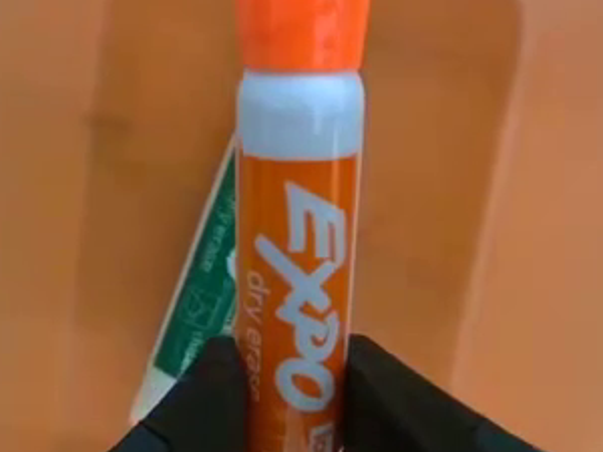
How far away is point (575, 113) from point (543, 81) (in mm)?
12

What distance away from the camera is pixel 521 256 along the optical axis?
0.180 meters

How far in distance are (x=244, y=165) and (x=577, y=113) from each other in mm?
121

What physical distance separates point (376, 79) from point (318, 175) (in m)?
0.094

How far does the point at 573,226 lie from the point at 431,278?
1.57 inches

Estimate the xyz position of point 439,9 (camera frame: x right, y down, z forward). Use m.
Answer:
(0.034, -0.055, 0.173)

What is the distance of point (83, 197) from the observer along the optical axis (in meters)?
0.172

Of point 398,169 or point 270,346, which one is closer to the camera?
point 270,346

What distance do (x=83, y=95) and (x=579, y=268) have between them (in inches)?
5.51

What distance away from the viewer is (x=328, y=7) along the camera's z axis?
8.3 centimetres

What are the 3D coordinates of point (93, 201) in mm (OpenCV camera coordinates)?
(-56, -6, 172)

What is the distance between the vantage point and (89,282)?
17.4cm

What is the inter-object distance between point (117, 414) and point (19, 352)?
3.2 centimetres

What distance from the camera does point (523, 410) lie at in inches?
7.32

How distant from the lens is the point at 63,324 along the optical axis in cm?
17.5

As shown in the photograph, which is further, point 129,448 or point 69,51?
point 69,51

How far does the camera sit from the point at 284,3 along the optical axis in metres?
0.082

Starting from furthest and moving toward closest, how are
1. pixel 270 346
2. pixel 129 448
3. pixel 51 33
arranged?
pixel 51 33 → pixel 270 346 → pixel 129 448

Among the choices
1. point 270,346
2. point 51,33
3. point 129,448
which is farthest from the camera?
point 51,33

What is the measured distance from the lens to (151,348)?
0.584 ft

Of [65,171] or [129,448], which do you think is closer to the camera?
[129,448]

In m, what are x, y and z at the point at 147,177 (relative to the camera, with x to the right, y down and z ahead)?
(-0.041, -0.013, 0.172)

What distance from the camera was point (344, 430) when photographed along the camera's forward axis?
4.00 inches
